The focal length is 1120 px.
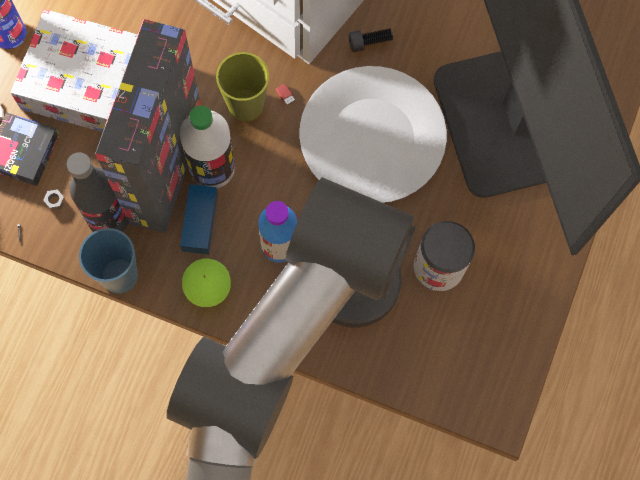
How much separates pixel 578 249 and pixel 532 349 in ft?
0.599

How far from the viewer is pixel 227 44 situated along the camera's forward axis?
171.9cm

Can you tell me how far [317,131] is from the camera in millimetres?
1668

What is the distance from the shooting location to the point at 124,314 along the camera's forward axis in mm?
2264

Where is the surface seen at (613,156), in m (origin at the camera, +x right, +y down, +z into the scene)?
(0.334, -0.095, 1.269)

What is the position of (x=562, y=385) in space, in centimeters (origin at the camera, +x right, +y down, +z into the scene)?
(48.6, 29.2, 223.8)

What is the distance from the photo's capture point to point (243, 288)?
1609 millimetres

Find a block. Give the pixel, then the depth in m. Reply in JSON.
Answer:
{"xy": [199, 219], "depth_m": 1.606}

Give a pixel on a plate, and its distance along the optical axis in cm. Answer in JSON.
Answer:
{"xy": [373, 132], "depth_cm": 167.7}

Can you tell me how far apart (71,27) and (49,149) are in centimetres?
18.4

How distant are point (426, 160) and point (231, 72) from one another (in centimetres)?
31.5

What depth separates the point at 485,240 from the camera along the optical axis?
64.39 inches

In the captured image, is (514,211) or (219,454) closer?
(219,454)

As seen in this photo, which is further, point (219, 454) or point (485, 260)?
point (485, 260)

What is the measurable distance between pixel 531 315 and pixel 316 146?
0.400 m

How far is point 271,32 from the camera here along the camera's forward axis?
167.4cm

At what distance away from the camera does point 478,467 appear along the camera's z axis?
2.188 m

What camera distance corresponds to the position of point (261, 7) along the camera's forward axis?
5.318 ft

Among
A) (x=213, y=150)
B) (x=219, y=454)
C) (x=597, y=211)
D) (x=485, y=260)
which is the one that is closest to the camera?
(x=219, y=454)
